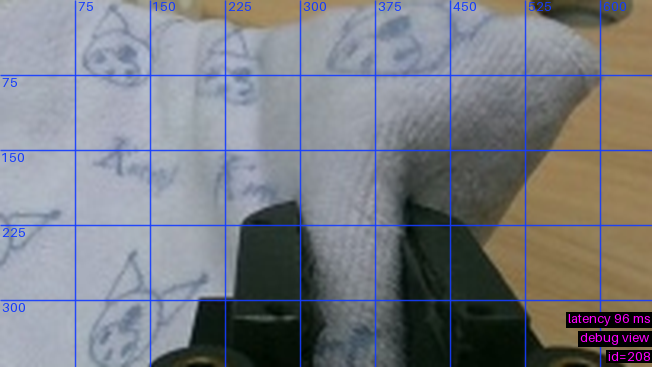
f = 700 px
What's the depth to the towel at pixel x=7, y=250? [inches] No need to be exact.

6 inches

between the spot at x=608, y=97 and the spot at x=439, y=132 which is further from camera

the spot at x=608, y=97

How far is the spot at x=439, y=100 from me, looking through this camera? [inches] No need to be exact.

4 inches

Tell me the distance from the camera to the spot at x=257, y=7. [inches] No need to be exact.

15 inches

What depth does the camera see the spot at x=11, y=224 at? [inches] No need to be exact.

6 inches

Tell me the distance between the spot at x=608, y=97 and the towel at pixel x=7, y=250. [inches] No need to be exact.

10 inches

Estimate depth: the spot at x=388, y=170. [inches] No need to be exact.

4 inches

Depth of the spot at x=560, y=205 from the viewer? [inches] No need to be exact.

11 inches

